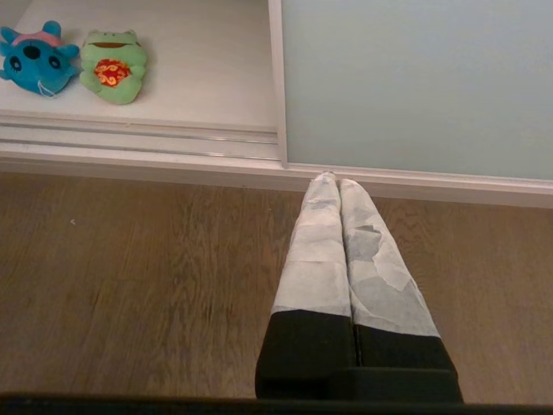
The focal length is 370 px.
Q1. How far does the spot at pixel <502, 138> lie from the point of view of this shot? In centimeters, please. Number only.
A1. 60.3

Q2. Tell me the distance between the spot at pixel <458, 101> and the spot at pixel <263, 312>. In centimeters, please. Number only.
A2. 48.4

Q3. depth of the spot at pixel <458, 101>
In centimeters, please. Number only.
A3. 54.3

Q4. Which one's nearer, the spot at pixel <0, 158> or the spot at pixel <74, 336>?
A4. spot at pixel <74, 336>

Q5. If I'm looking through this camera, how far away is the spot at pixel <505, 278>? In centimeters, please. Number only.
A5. 70.3

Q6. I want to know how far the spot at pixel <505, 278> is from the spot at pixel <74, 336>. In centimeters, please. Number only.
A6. 81.8

